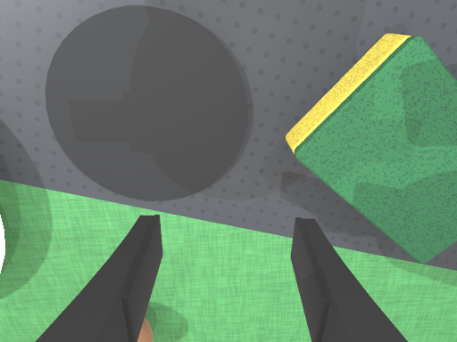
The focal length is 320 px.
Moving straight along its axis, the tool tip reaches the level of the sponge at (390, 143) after 5 cm.
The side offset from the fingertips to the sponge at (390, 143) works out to 8 cm to the right.
